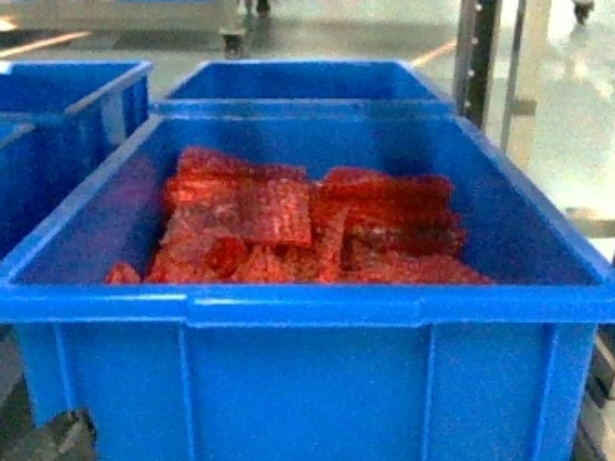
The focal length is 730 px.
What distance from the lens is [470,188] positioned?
0.710 metres

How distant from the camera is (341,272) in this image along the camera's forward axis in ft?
1.958

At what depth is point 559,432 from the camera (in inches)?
16.28

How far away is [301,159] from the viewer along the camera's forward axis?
2.721ft

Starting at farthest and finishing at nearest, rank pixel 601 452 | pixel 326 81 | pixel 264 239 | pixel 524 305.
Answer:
pixel 326 81 > pixel 264 239 > pixel 601 452 > pixel 524 305

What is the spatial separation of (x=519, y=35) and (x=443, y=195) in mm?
414

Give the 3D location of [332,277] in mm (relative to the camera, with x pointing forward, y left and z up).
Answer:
(582, -20, -38)

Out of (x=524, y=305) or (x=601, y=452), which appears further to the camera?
(x=601, y=452)

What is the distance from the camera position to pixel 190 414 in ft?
1.310

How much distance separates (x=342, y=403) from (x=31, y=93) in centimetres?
104.8

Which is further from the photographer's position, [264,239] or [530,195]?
[264,239]

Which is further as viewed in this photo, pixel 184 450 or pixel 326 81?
pixel 326 81

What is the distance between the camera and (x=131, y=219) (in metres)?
0.641

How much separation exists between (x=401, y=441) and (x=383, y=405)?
2.9 cm

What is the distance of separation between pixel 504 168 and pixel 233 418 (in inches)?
13.01

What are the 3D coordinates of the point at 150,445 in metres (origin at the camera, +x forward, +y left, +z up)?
(0.413, 0.089, -0.123)

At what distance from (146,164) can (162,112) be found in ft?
0.426

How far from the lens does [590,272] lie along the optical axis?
403 millimetres

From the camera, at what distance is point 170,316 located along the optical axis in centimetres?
36.8

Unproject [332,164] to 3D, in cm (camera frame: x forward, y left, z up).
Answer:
(83.0, -2.8, 7.3)

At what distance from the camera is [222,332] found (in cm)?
38.1

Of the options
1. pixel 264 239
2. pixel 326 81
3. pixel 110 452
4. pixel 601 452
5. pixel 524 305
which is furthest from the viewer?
pixel 326 81

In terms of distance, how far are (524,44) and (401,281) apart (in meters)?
0.621
